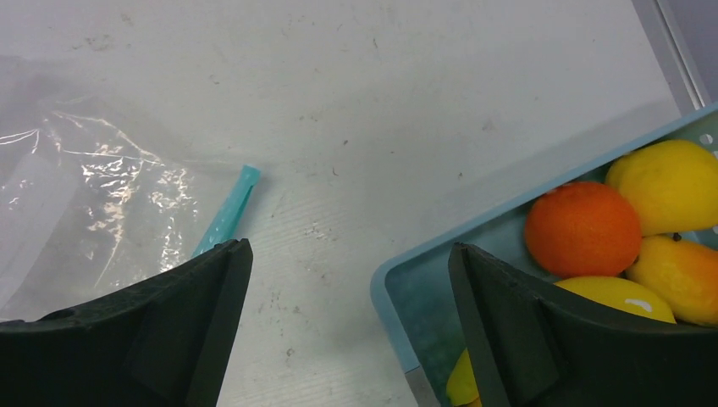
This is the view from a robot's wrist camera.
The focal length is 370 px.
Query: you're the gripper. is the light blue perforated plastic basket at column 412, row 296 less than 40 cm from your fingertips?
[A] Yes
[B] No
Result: [A]
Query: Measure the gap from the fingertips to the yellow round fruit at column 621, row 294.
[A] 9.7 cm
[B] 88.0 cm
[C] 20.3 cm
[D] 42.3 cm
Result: [C]
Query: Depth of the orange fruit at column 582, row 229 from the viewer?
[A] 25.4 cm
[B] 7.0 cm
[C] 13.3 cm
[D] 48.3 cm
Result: [A]
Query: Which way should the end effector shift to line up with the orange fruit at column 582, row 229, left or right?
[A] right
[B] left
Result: [A]
